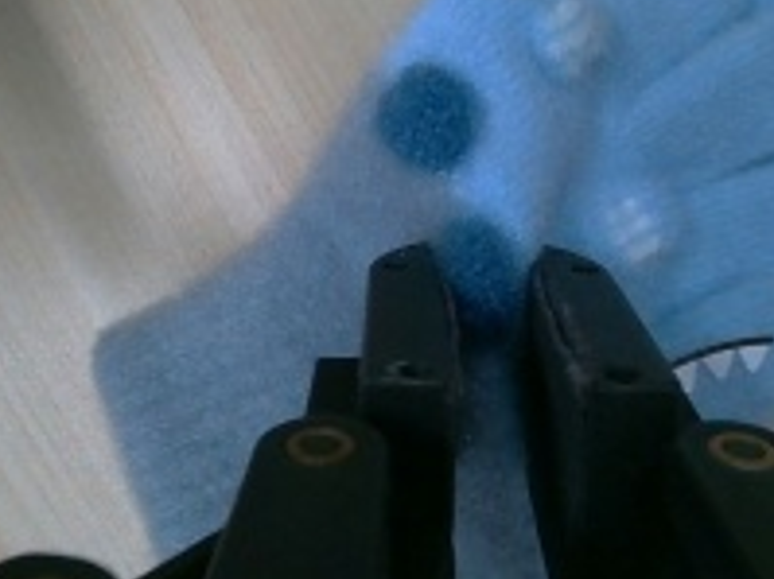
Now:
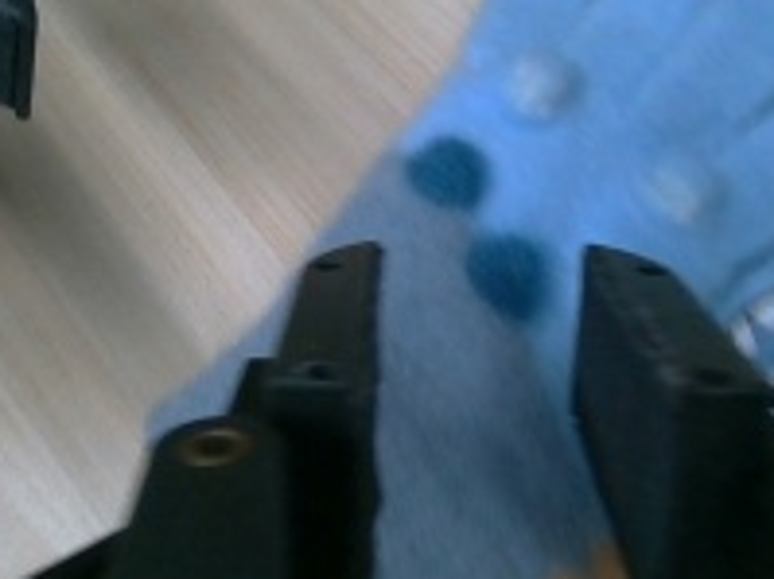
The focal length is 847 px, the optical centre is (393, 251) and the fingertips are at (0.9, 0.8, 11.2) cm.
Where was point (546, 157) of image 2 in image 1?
[548, 128]
